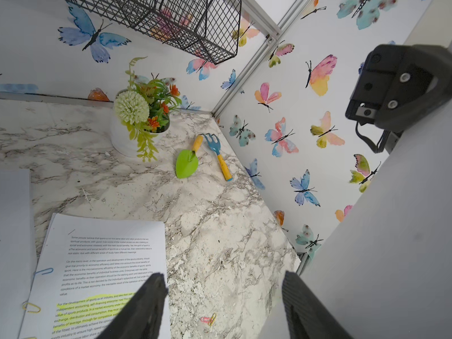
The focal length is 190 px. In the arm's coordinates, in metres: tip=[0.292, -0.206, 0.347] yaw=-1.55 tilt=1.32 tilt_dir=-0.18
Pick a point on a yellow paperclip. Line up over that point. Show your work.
Yellow paperclip: pixel (26, 302)
Going straight down, the gripper lands: below the picture
Offset right in the picture ≈ -0.093 m
Offset up in the picture ≈ 0.037 m
Picture right, in the arm's axes = (cos(yaw), sin(yaw)) = (cos(-1.55), sin(-1.55)) = (0.021, -1.000)
Picture up, in the arm's axes = (-sin(yaw), cos(yaw)) = (1.000, 0.021)
Move = offset right × picture right + offset up × picture up = -0.093 × (0.021, -1.000) + 0.037 × (1.000, 0.021) = (0.035, 0.094) m
New position = tip + move = (0.292, -0.206) + (0.035, 0.094) = (0.327, -0.112) m
Length of the move = √(0.035² + 0.094²) = 0.100 m
Lined up to begin with (within 0.02 m)? 0.100 ≥ 0.02, so no
